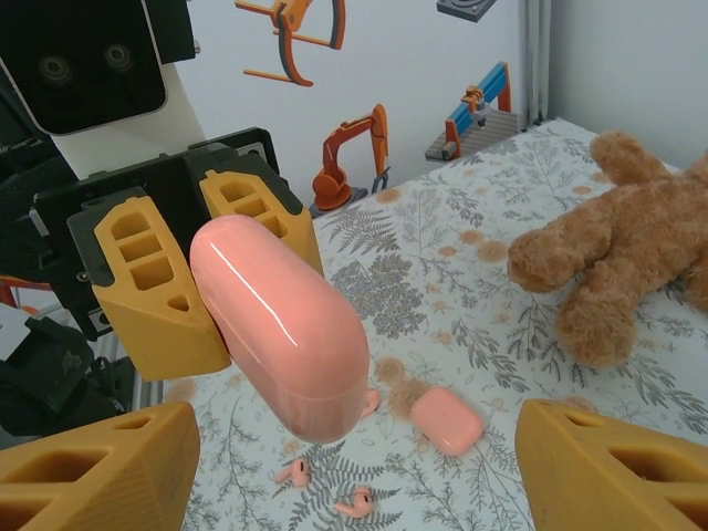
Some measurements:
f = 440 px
### If the image is cropped to the columns between its right edge and the earbuds at (x=293, y=474)'s center, is the teddy bear's center inside the crop?
Options: yes | no
yes

### If the gripper closed right now aiming at the teddy bear, on which side of the gripper, from the camera's view, would the teddy bear be left behind, right or left?
Options: right | left
right

### Would a sideways shift to the camera's right take the gripper toward or away from the earbuds at (x=293, y=474)?
Options: toward | away from
away from

